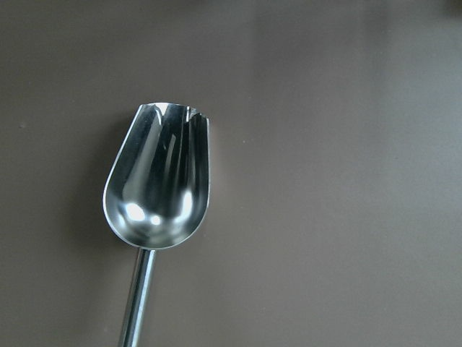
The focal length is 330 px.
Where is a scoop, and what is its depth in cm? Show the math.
Location: (157, 184)
Edges: (103, 206), (186, 239)
Size in pixels = sqrt((186 - 103)**2 + (239 - 206)**2) = 89 px
Real size ~ 8.6 cm
Distance from the camera = focal length * real size / size in pixels = 330 * 8.6 / 89 = 31.9 cm
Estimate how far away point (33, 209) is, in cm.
35.2
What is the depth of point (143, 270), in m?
0.35
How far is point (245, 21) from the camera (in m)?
0.35
